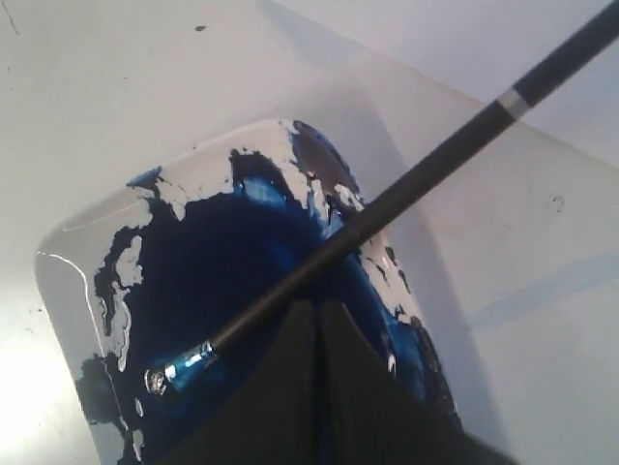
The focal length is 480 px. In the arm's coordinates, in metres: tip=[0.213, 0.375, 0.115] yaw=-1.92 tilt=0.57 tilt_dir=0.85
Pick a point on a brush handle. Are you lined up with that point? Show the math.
Brush handle: at (405, 184)
Spot straight below the gripper: (431, 256)
Error right in the image ≈ -0.003 m
Error up in the image ≈ 0.035 m
Image right, in the arm's axes = (cos(yaw), sin(yaw)) = (cos(-1.92), sin(-1.92)) = (-0.342, -0.940)
Image up, in the arm's axes = (-sin(yaw), cos(yaw)) = (0.940, -0.342)
Move = error right × image right + error up × image up = -0.003 × (-0.342, -0.940) + 0.035 × (0.940, -0.342) = (0.034, -0.009) m
New position = tip + move = (0.213, 0.375) + (0.034, -0.009) = (0.247, 0.366) m
Length of the move = √(0.034² + (-0.009)²) = 0.035 m
Lined up (within 0.02 m)? 0.035 ≥ 0.02, so no
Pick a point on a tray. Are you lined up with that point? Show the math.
Tray: at (69, 263)
Spot straight below the gripper: (431, 256)
Error right in the image ≈ -0.226 m
Error up in the image ≈ -0.032 m
Image right, in the arm's axes = (cos(yaw), sin(yaw)) = (cos(-1.92), sin(-1.92)) = (-0.342, -0.940)
Image up, in the arm's axes = (-sin(yaw), cos(yaw)) = (0.940, -0.342)
Move = error right × image right + error up × image up = -0.226 × (-0.342, -0.940) + (-0.032) × (0.940, -0.342) = (0.047, 0.223) m
New position = tip + move = (0.213, 0.375) + (0.047, 0.223) = (0.260, 0.598) m
Length of the move = √(0.047² + 0.223²) = 0.228 m
Lined up (within 0.02 m)? 0.228 ≥ 0.02, so no
